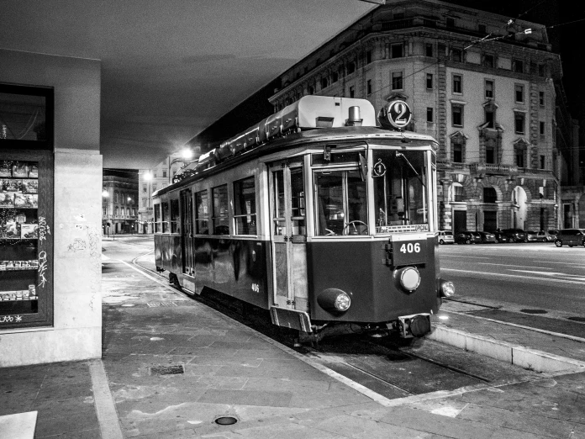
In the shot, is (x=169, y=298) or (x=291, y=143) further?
(x=169, y=298)

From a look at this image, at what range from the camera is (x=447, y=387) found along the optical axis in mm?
5771

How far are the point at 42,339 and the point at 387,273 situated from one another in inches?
176

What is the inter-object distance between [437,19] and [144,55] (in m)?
46.1

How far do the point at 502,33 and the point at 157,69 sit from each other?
52712 mm

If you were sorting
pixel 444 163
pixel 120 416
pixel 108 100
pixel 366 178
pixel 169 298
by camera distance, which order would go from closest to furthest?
pixel 120 416 → pixel 366 178 → pixel 108 100 → pixel 169 298 → pixel 444 163

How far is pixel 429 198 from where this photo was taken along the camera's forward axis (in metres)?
6.74

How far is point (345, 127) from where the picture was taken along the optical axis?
6.64 meters

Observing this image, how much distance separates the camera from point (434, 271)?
6.66m

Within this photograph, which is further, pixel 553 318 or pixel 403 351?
pixel 553 318

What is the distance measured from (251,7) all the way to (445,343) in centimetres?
573

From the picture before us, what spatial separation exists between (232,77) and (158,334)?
4277 millimetres

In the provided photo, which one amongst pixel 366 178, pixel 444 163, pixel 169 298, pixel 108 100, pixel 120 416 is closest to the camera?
pixel 120 416

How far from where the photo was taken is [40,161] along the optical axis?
20.3 feet

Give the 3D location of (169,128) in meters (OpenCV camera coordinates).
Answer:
(-2.71, -2.01, 10.54)

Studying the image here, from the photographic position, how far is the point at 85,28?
17.7 ft

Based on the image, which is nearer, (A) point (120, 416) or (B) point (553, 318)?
(A) point (120, 416)

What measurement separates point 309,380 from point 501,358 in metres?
2.98

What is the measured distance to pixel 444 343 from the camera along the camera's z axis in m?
7.71

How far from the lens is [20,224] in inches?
246

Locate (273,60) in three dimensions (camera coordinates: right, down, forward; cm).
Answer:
(-27, -223, 673)

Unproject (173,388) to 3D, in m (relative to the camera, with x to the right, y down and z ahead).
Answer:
(-1.29, 1.84, 5.19)

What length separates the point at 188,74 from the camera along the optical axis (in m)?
7.07
